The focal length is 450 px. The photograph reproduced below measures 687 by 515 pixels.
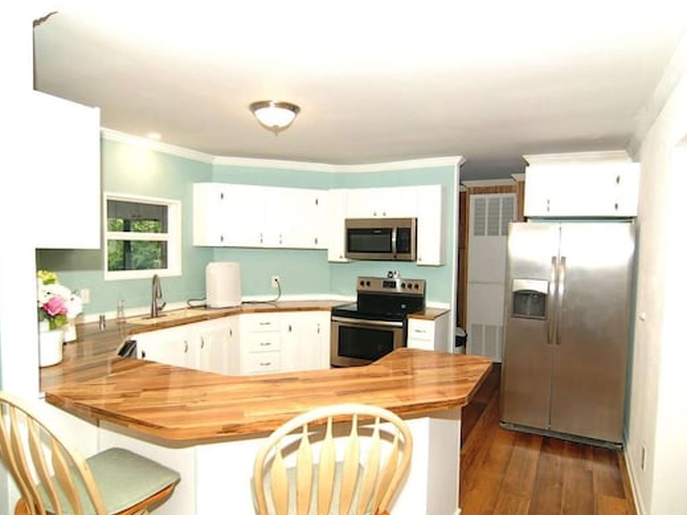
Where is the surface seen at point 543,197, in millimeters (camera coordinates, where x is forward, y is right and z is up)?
(3860, 1748, 520)

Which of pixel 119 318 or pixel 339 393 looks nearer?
pixel 339 393

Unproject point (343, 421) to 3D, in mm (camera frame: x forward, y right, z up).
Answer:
(1659, 2, -605)

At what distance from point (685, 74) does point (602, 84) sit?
39 centimetres

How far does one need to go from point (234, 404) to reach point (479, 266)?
4555mm

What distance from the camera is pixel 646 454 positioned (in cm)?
241

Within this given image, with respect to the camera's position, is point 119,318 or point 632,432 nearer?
point 632,432

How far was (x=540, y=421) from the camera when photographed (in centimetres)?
354

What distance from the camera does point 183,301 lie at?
14.7 ft

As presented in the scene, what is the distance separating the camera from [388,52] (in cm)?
207

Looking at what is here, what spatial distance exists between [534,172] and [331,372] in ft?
9.20

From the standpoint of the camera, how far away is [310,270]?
5.14 m

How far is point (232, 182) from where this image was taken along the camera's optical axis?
191 inches

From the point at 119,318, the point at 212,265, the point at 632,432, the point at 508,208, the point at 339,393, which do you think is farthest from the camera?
the point at 508,208

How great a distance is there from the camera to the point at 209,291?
449 centimetres

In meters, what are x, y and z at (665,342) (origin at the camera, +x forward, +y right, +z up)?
(2.18, 1.62, -0.43)

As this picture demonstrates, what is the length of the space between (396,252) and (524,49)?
272cm

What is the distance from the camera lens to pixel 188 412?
1584mm

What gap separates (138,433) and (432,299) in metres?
3.40

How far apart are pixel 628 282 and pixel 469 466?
1.77 m

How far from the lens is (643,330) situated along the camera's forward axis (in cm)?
281

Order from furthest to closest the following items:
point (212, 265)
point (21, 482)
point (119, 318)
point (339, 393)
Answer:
point (212, 265) > point (119, 318) > point (339, 393) > point (21, 482)

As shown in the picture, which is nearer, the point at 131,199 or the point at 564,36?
the point at 564,36
